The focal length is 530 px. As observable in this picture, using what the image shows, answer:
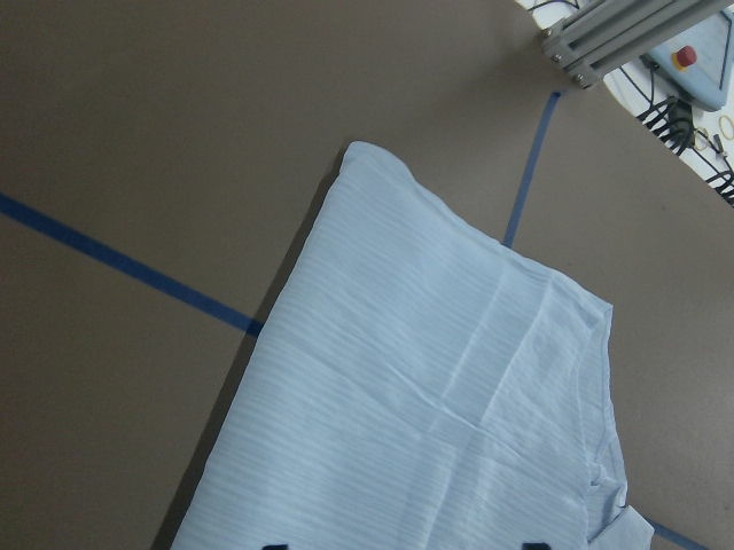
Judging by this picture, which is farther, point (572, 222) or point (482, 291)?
point (572, 222)

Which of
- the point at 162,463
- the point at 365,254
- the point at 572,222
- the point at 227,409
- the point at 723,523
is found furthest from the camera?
the point at 723,523

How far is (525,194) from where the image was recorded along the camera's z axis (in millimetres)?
483

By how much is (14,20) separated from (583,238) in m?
0.47

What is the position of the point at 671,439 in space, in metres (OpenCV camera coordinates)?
(0.300, 0.160, 0.526)

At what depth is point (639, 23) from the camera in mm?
463

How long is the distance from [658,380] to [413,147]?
1.127 feet

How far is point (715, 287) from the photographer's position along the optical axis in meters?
0.61

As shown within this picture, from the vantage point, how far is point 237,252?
0.35 m

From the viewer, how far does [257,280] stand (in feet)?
1.15

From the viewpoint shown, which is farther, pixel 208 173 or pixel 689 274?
pixel 689 274

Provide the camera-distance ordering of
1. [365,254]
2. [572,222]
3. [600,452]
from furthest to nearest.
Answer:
[572,222], [600,452], [365,254]

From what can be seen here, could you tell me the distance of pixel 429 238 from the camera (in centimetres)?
42.2

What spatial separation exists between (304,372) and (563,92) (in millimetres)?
391

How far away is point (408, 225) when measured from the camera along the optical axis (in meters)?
0.41

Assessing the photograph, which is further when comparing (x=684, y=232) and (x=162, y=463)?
(x=684, y=232)

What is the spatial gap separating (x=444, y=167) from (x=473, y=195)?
0.04 meters

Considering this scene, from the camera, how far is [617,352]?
1.670ft

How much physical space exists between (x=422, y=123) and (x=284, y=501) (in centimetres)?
30.3

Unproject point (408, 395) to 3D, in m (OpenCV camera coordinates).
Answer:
(0.030, 0.085, 0.385)

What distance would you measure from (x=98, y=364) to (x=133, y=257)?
0.06 meters

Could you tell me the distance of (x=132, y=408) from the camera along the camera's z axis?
30.1 centimetres

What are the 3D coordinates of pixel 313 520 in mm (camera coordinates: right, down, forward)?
(-34, 154, 339)
